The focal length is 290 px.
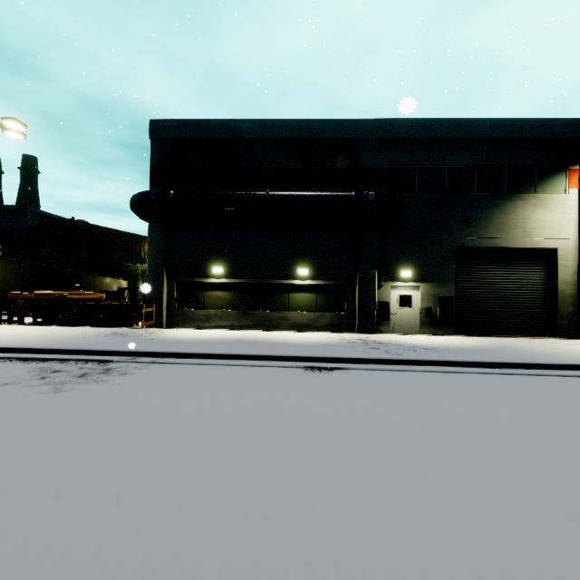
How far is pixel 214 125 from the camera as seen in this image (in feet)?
49.8

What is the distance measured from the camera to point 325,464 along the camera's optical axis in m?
3.62

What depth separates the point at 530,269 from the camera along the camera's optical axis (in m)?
15.0

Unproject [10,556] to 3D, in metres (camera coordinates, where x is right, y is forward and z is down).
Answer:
(-2.20, 2.28, 2.10)

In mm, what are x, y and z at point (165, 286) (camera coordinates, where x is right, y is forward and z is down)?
(-6570, 15289, -167)

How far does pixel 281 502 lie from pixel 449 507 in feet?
5.55

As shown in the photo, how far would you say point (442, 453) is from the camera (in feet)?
12.8

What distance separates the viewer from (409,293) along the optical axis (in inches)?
590

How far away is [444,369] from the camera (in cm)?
820

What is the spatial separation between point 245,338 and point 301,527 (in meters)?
9.36

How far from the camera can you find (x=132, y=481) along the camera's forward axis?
3215mm

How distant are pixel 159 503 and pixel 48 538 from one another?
2.82 ft

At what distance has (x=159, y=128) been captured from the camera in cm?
1528

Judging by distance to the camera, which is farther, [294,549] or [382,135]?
[382,135]

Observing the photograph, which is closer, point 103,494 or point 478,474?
point 103,494

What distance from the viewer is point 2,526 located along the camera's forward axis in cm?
257

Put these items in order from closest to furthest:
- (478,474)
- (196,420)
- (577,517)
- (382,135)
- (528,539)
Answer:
1. (528,539)
2. (577,517)
3. (478,474)
4. (196,420)
5. (382,135)

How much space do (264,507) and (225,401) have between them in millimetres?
2954

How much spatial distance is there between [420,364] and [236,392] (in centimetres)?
555

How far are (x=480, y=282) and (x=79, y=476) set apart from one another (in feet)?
56.5

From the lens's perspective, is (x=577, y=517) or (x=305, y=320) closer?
(x=577, y=517)

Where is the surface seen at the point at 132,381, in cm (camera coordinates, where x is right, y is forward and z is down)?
(-364, 672, 213)

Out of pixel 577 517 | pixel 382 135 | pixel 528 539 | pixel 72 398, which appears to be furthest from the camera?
pixel 382 135
